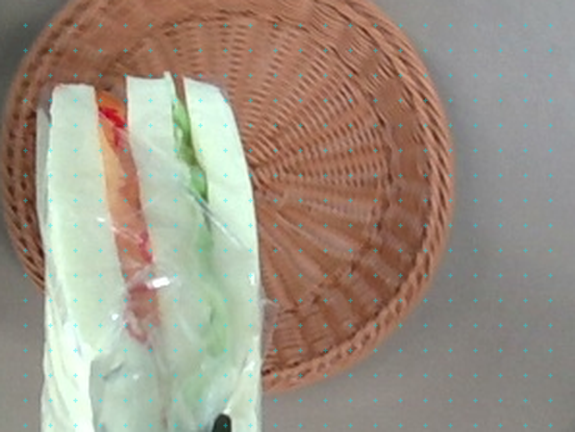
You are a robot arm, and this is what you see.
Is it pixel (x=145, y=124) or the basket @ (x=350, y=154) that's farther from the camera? the basket @ (x=350, y=154)
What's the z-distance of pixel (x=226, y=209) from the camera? approximately 7 in
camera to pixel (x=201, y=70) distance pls approximately 20 in
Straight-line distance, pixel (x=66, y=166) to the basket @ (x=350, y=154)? approximately 14 in
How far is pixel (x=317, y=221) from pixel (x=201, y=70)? approximately 5 in
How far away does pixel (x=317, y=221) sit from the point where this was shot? approximately 21 in
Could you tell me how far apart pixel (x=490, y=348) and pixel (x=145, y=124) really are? approximately 17 in
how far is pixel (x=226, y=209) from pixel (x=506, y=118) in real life approximately 15 in
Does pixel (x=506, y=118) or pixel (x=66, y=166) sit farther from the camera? pixel (x=506, y=118)
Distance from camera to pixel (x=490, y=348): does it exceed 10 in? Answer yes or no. yes
